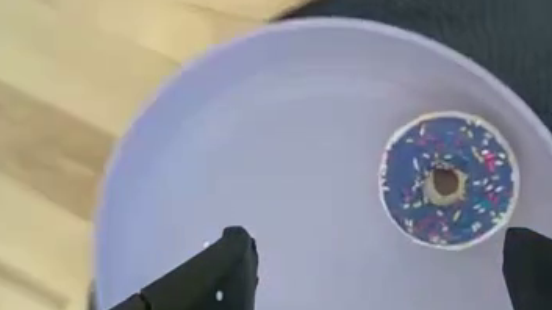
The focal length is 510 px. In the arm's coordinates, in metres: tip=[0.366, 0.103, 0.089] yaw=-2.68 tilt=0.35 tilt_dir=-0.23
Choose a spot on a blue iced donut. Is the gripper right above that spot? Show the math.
Blue iced donut: pixel (448, 165)
Spot straight below the gripper: (416, 184)
Offset right in the picture ≈ 0.010 m
Offset up in the picture ≈ 0.007 m
Picture right, in the arm's axes = (cos(yaw), sin(yaw)) = (cos(-2.68), sin(-2.68)) = (-0.895, -0.445)
Picture up, in the arm's axes = (-sin(yaw), cos(yaw)) = (0.445, -0.895)
Move = offset right × picture right + offset up × picture up = 0.010 × (-0.895, -0.445) + 0.007 × (0.445, -0.895) = (-0.006, -0.011) m
New position = tip + move = (0.366, 0.103) + (-0.006, -0.011) = (0.360, 0.092) m
Length of the move = √((-0.006)² + (-0.011)²) = 0.013 m
Lined up (within 0.02 m)? 0.013 < 0.02, so yes
